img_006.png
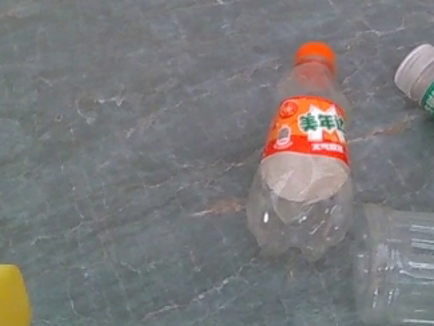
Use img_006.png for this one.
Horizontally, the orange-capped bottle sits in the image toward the right.
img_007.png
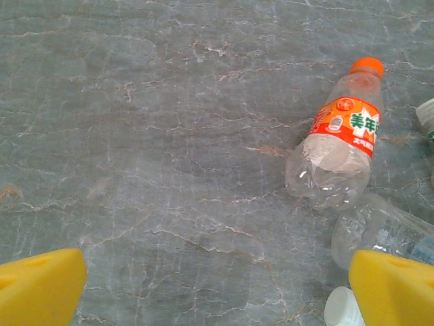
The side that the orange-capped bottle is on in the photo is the right.
